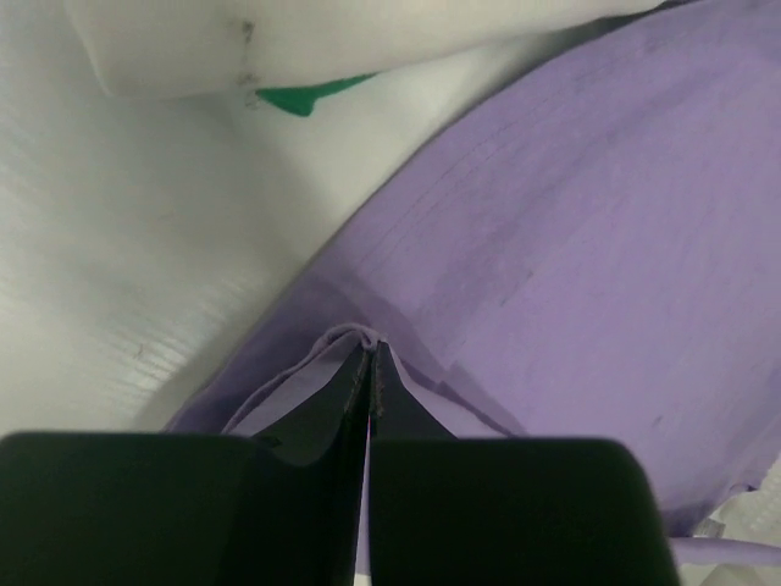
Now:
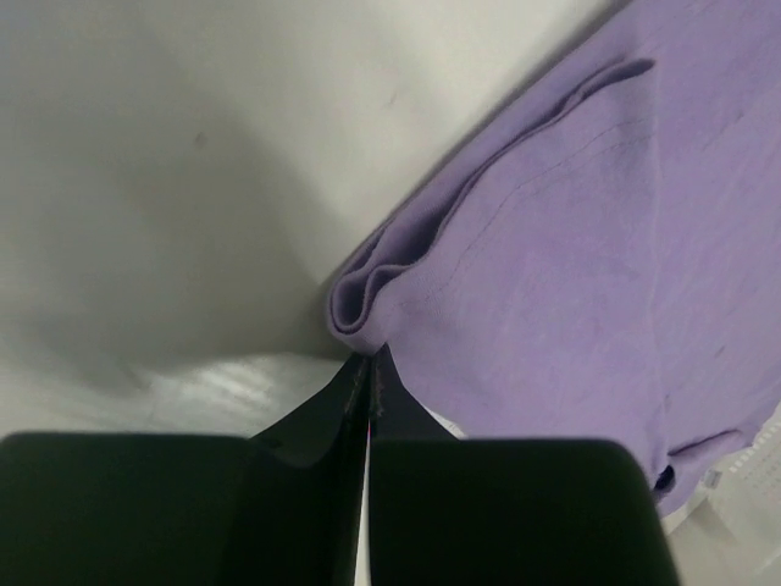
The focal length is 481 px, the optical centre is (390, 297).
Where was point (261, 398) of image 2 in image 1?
hidden
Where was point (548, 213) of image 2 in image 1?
hidden
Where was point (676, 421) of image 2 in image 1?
hidden
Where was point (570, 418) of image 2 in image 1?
hidden
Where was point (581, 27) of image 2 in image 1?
[316, 249]
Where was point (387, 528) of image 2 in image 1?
on the gripper
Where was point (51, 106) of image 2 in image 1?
out of view
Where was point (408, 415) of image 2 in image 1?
on the gripper
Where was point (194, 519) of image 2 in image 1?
on the gripper
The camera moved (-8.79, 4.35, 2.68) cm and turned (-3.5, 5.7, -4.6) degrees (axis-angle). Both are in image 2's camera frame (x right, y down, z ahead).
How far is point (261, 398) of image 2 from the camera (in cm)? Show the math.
Same point in image 1: hidden, so can't triangulate
Depth: about 13.5 cm
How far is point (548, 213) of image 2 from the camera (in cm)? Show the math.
Same point in image 1: hidden, so can't triangulate
Depth: about 15.6 cm
